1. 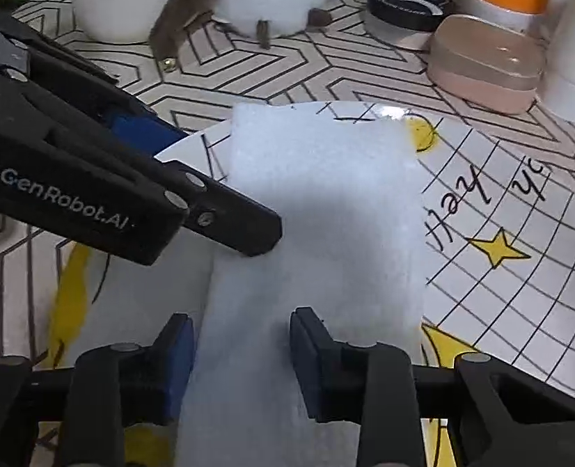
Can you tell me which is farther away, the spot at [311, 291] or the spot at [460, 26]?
spot at [460, 26]

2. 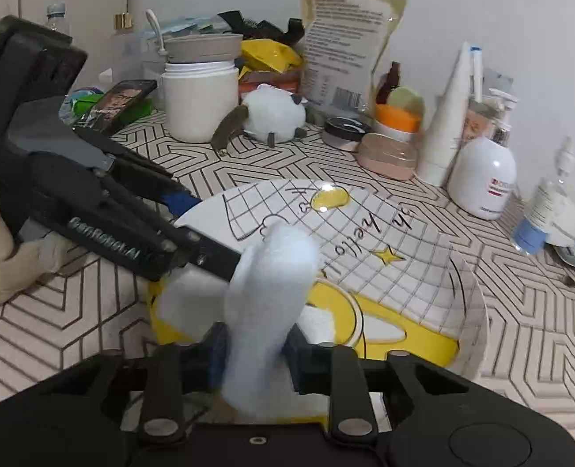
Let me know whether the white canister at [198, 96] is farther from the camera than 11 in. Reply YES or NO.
YES

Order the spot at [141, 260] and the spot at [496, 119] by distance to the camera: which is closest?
spot at [141, 260]

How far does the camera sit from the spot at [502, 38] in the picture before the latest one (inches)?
11.8

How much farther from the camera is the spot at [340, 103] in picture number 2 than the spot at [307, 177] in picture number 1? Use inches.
9.8

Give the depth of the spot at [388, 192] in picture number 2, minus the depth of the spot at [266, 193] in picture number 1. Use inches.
6.3

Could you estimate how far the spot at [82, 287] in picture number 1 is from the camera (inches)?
6.0

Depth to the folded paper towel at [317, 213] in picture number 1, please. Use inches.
6.9

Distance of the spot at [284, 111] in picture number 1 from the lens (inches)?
8.4

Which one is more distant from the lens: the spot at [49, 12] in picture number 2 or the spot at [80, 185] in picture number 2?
spot at [49, 12] in picture number 2

